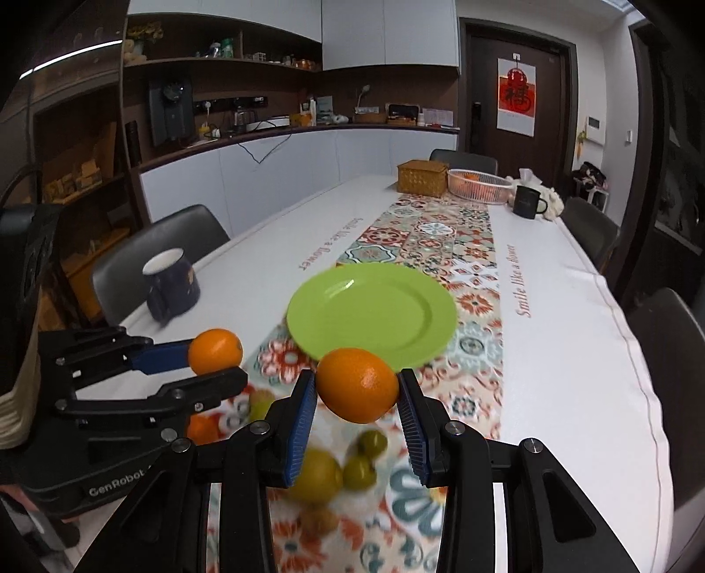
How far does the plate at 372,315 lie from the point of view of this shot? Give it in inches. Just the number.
14.0
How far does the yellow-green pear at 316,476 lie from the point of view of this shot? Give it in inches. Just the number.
6.2
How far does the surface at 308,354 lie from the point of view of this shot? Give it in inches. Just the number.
11.2
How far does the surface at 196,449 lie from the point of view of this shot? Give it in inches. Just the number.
2.4
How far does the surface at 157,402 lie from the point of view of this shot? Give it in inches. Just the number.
3.3
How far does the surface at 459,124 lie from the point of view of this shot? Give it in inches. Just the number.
64.6
